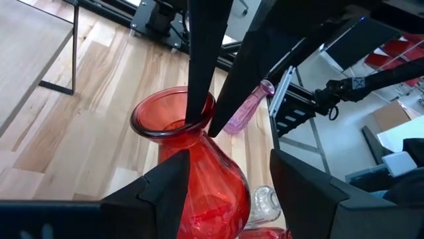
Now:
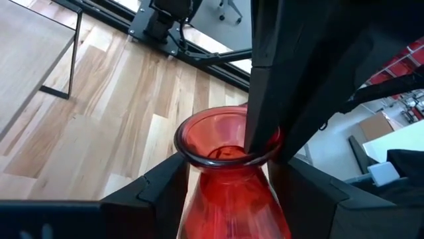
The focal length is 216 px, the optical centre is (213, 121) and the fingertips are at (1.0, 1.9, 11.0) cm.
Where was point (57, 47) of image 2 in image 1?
[56, 40]
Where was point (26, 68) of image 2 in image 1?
[26, 62]
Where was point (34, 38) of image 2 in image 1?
[32, 32]
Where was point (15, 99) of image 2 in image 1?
[15, 94]
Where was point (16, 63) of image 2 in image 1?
[15, 57]
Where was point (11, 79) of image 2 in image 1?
[10, 73]
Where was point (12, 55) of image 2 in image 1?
[11, 50]
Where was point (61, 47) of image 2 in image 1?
[60, 40]
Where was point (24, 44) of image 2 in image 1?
[23, 38]
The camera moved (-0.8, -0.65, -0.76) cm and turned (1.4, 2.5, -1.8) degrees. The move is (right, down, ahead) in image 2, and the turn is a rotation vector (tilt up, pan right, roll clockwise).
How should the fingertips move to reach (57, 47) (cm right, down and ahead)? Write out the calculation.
In image 1: (56, 40)
Lens distortion: small
Without the rotation = (56, 40) rotated by (-1.4, -2.5, 1.8) degrees = (45, 38)
Disparity in x = 45 - 57 = -12 px
Pixels from centre = 45 - 213 = -168 px
Depth = (focal length * move right - pixels from centre * move ahead) / disparity = (216 * (-0.8) - (-168) * (-0.76)) / (-12) = (-172.8 - 127.68) / (-12) = -300.48 / (-12) = 25.0 cm
Right of the camera: about -18.3 cm
Down from the camera: about -8.7 cm
Offset = (right, down, depth) - fingertips = (-18.3, -8.7, 25.0) - (1.0, 1.9, 11.0) = (-19.3, -10.6, 14.0) cm
Between the fingers? no
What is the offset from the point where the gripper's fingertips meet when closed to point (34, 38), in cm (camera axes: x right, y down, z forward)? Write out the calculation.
In image 1: (32, 32)
Lens distortion: small
Without the rotation = (32, 32) rotated by (-1.4, -2.5, 1.8) degrees = (20, 29)
Disparity in x = 20 - 34 = -14 px
Pixels from centre = 20 - 213 = -193 px
Depth = (focal length * move right - pixels from centre * move ahead) / disparity = (216 * (-0.8) - (-193) * (-0.76)) / (-14) = (-172.8 - 146.68) / (-14) = -319.48 / (-14) = 22.8 cm
Right of the camera: about -19.2 cm
Down from the camera: about -9.0 cm
Offset = (right, down, depth) - fingertips = (-19.2, -9.0, 22.8) - (1.0, 1.9, 11.0) = (-20.2, -10.9, 11.8) cm
Between the fingers? no
